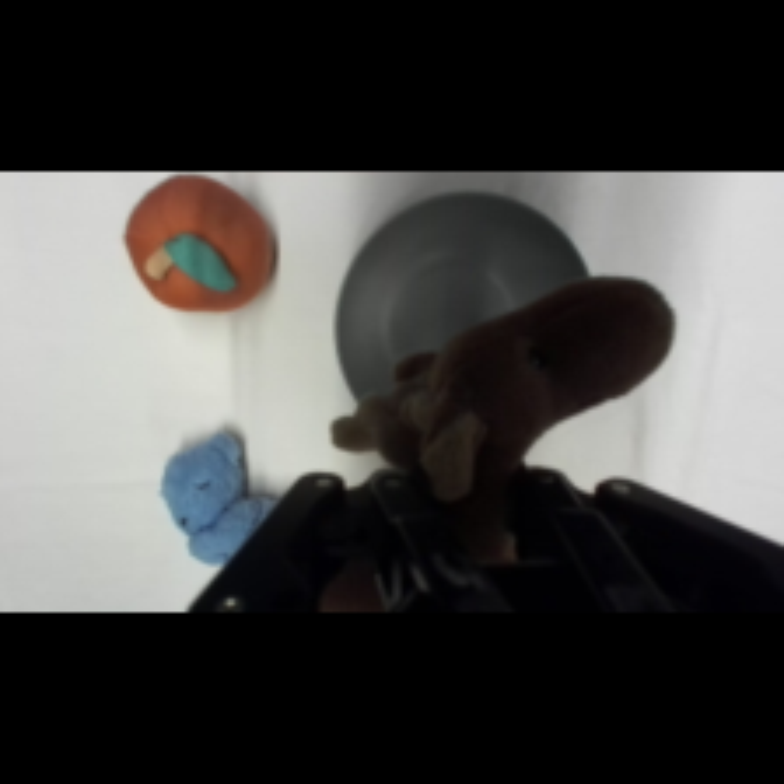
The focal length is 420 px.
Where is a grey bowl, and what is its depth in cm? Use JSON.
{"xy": [453, 281], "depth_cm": 33.6}
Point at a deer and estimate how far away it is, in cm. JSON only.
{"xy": [526, 390], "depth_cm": 11.8}
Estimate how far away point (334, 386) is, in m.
0.364
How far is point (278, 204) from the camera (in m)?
0.332
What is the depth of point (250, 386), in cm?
36.8
